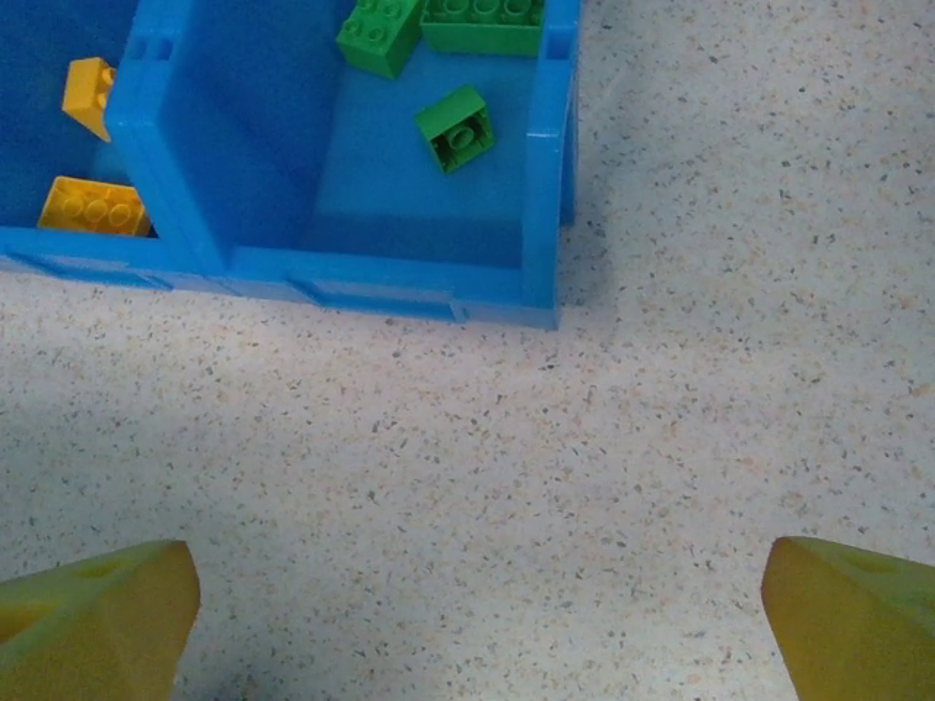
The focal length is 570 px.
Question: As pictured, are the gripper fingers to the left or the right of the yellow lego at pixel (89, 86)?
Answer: right

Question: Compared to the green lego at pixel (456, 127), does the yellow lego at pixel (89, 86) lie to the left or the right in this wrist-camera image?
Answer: left

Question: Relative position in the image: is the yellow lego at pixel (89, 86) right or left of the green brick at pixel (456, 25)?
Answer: left

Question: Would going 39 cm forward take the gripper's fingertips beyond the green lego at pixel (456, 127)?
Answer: yes

